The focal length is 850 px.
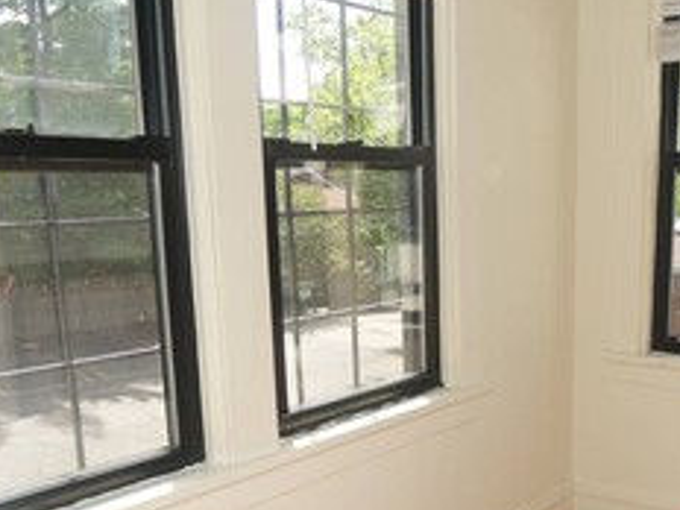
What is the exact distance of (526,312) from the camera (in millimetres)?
3183

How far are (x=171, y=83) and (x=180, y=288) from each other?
0.46 metres

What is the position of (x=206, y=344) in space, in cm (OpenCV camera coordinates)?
(-30, 23, 218)

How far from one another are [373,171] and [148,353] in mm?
892

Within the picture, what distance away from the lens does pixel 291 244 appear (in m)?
2.44

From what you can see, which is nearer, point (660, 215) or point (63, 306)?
point (63, 306)

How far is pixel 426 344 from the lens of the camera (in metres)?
2.87

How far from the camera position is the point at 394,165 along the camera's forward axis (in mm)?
2691

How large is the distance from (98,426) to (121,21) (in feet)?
2.95

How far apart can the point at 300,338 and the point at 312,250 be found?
0.82 feet

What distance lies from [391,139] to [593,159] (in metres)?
1.05

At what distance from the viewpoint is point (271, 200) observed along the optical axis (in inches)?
92.2

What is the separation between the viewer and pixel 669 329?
3.25 meters

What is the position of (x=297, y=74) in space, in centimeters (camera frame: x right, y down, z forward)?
(-8, -46, 245)

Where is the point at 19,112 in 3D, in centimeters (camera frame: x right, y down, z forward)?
(-60, -26, 195)

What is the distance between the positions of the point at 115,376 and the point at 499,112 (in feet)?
5.20

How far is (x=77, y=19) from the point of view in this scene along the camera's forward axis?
6.70ft

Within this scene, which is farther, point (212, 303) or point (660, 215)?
point (660, 215)

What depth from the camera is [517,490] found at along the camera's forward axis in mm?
3197

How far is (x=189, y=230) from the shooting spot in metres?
2.17
